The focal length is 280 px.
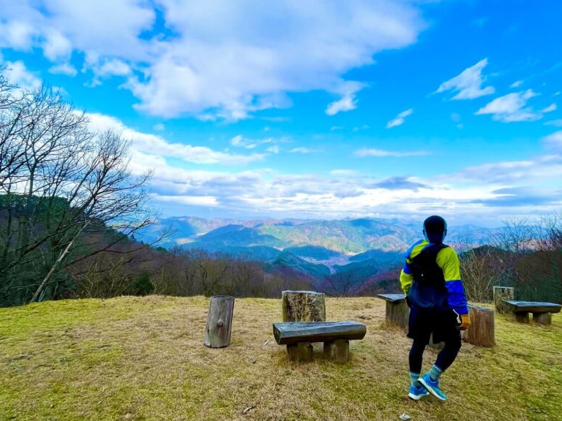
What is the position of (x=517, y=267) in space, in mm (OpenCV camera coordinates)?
(18063, 4511, 21625)

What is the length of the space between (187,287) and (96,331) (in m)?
29.2

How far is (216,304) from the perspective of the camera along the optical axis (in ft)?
15.9

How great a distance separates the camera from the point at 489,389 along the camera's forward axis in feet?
11.7

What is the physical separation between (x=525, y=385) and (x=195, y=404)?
423cm

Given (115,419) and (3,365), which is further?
(3,365)

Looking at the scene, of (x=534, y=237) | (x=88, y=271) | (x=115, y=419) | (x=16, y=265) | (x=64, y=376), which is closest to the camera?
(x=115, y=419)

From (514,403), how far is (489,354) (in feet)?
5.21

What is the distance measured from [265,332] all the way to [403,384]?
284 cm

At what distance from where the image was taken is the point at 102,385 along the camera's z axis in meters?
3.32

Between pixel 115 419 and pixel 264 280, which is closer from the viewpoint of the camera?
pixel 115 419

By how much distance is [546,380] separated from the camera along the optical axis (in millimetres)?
3866

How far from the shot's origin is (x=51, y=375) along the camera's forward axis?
139 inches

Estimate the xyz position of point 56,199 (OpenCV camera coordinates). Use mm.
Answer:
(-9515, -384, 11854)

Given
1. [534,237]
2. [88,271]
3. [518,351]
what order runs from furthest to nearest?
[534,237] > [88,271] > [518,351]

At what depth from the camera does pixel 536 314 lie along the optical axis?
6.94 m

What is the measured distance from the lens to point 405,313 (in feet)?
19.3

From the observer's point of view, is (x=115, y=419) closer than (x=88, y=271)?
Yes

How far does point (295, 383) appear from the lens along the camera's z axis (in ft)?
11.6

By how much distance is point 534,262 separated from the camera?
68.6 feet

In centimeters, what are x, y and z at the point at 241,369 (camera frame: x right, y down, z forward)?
(-56, 228, 392)

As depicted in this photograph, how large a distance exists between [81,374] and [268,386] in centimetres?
246

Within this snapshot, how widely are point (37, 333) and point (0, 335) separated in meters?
0.55
